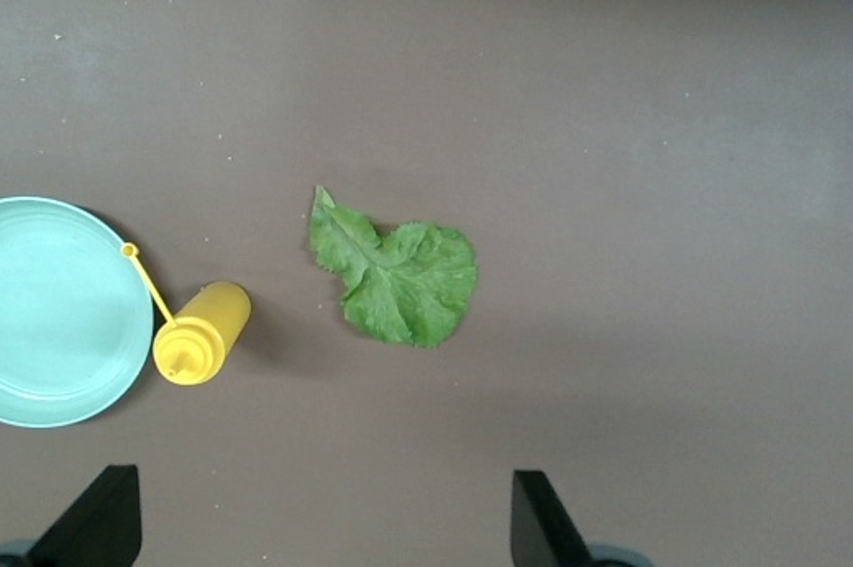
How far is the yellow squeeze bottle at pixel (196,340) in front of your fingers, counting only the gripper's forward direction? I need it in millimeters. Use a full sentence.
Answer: Moving straight along its axis, the tool tip reaches the level of the yellow squeeze bottle at pixel (196,340) after 246 mm.
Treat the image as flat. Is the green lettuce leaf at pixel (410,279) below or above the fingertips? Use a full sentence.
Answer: In the image, the green lettuce leaf at pixel (410,279) is above the fingertips.
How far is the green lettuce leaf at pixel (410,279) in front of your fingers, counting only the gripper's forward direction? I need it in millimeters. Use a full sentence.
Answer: Moving straight along its axis, the tool tip reaches the level of the green lettuce leaf at pixel (410,279) after 398 mm.
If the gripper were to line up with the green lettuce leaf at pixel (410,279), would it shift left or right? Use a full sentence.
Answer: Relative to the end effector, the green lettuce leaf at pixel (410,279) falls on the right.
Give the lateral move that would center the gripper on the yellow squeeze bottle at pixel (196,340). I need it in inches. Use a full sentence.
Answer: With respect to the gripper tips, the lateral displacement of the yellow squeeze bottle at pixel (196,340) is 4.0 in to the left.
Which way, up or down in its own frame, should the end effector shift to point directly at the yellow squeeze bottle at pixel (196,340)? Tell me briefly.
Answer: Shift down.
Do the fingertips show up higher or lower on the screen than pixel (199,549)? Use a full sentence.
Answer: The fingertips are higher in the photo.
